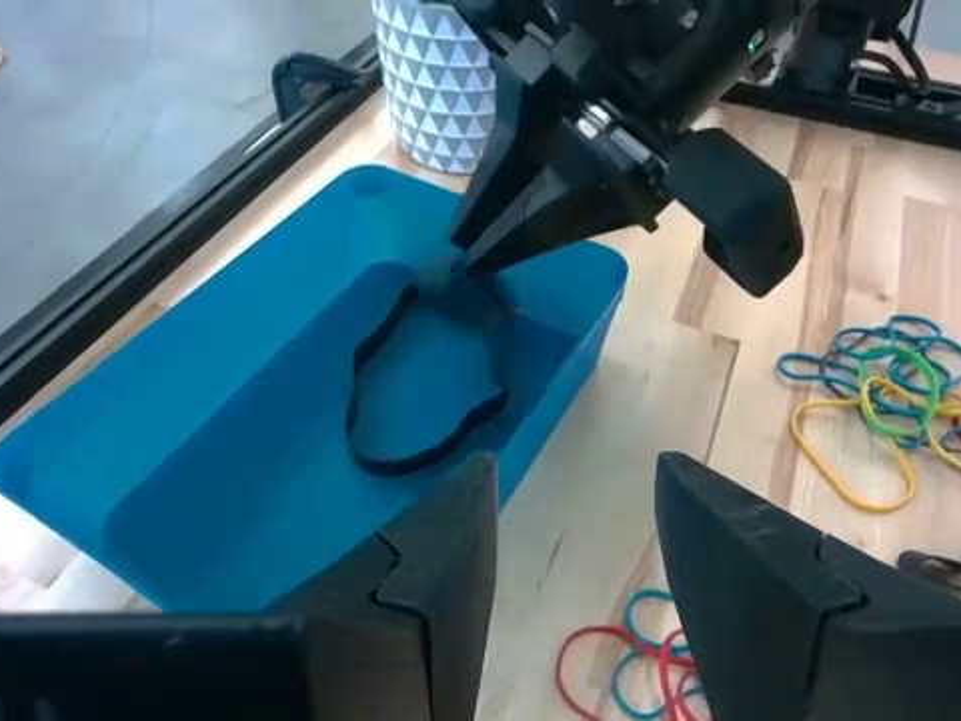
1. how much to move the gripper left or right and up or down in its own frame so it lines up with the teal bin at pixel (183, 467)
19cm to the left / 11cm down
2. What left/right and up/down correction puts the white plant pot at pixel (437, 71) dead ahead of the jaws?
7cm to the left / 9cm up
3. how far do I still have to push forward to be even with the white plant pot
38cm
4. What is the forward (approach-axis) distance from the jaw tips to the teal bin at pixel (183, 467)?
20cm
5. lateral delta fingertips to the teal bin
19cm to the left
